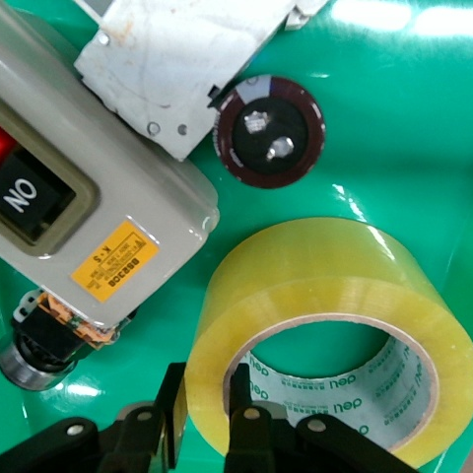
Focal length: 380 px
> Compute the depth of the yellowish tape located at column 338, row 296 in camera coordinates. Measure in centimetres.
12.0 centimetres.
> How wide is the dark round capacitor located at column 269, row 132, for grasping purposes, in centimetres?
2.8 centimetres.
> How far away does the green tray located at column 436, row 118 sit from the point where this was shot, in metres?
0.142 metres.
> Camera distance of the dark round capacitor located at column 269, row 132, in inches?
4.0 inches.
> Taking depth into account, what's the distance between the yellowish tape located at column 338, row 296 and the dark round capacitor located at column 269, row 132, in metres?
0.055 metres.
